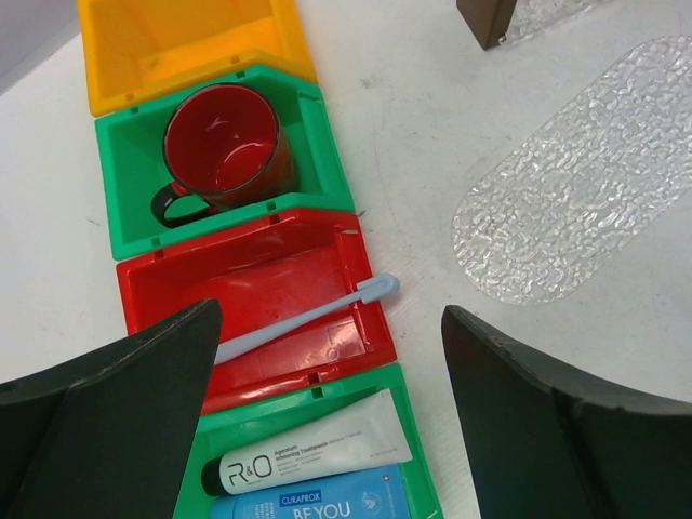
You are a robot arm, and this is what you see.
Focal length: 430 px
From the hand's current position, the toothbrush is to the right.
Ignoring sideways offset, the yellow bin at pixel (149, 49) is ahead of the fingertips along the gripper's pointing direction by thirty-four centimetres.
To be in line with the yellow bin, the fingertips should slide nineteen centimetres to the left.
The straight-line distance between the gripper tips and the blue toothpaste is twenty centimetres.
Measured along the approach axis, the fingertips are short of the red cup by twenty-four centimetres.
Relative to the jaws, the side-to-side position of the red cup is ten centimetres to the left.
